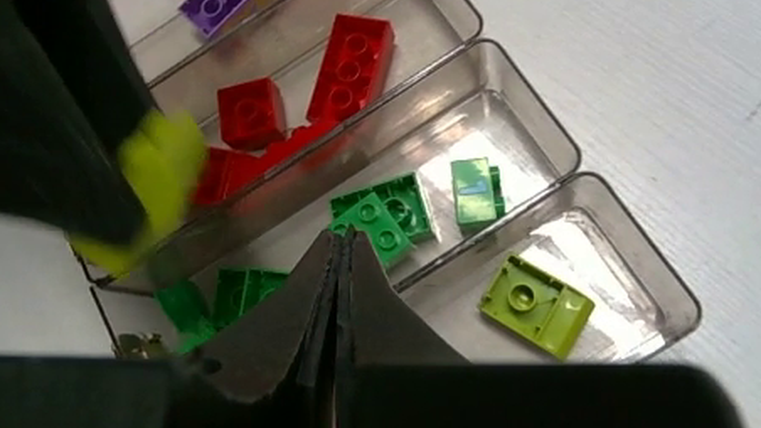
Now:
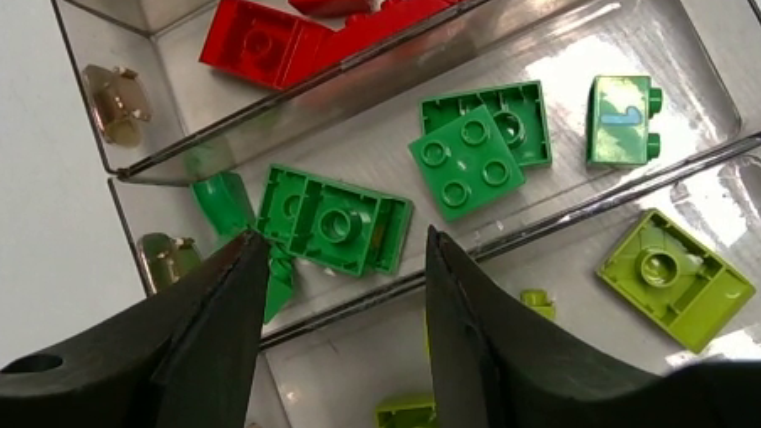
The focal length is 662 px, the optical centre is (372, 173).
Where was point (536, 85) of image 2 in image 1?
[412, 175]
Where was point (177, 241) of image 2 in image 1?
[148, 337]
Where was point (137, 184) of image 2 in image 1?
[113, 292]
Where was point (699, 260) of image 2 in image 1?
[551, 287]
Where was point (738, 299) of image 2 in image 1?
[581, 310]
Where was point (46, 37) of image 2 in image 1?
hidden
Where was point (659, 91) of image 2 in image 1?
[497, 168]
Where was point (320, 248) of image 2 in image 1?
hidden
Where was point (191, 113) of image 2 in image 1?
hidden
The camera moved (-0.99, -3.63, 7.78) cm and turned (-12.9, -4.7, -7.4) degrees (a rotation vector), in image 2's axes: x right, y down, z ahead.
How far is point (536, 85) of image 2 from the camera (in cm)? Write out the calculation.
Same point in image 1: (412, 175)
Lens distortion: small
Without the rotation = (412, 175) rotated by (12.9, 4.7, 7.4) degrees = (478, 32)
Shift in x = 478 − 536 = -58 px
Pixels from centre = 478 − 372 = 106 px
Depth = (focal length × move right − pixels from centre × move ahead) ÷ shift = (662 × (-0.99) − 106 × 7.78) ÷ (-58) = (-655.38 − 824.68) ÷ (-58) = -1480.06 ÷ (-58) = 25.5 cm
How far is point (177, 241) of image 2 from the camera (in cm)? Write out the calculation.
Same point in image 1: (148, 337)
Lens distortion: small
Without the rotation = (148, 337) rotated by (12.9, 4.7, 7.4) degrees = (203, 158)
Shift in y = 158 − 241 = -83 px
Pixels from centre = 158 − 173 = -15 px
Depth = (focal length × move down − pixels from centre × move ahead) ÷ shift = (662 × (-3.63) − (-15) × 7.78) ÷ (-83) = (-2403.06 − (-116.7)) ÷ (-83) = -2286.36 ÷ (-83) = 27.5 cm
